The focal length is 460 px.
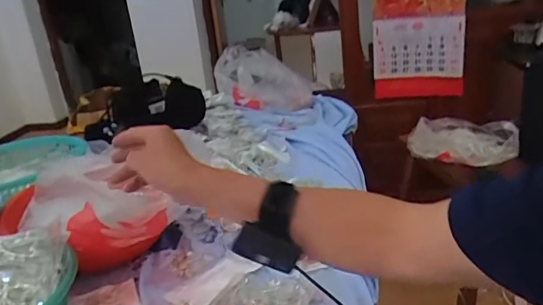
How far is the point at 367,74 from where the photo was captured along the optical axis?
203.7cm

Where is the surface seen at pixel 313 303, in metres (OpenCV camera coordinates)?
(0.054, 0.194, 0.587)

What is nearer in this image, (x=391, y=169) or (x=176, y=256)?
(x=176, y=256)

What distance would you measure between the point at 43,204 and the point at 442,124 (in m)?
1.332

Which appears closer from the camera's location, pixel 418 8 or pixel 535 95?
pixel 535 95

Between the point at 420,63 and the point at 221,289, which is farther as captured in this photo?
the point at 420,63

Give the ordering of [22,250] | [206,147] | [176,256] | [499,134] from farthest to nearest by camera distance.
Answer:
[499,134]
[206,147]
[176,256]
[22,250]

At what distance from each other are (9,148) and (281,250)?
32.38 inches

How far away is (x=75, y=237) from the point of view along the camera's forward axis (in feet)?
2.018

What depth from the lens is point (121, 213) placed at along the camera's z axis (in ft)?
1.858

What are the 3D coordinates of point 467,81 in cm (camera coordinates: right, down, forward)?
(81.7, -29.7, 191.2)

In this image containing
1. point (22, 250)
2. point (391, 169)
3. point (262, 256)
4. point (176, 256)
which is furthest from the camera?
point (391, 169)

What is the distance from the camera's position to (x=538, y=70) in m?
1.576

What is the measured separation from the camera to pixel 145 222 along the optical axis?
593 mm

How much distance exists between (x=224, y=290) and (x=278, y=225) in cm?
18.6

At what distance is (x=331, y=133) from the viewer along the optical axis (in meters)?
1.164

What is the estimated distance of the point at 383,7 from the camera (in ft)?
6.355

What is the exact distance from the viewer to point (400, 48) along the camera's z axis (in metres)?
1.944

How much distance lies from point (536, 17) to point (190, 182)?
172.8 cm

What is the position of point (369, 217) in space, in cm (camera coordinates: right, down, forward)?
(9.9, 6.6, 46.2)

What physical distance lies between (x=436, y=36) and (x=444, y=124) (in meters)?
0.464

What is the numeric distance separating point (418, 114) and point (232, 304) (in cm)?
155.2

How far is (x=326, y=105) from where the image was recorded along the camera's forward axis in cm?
140.2
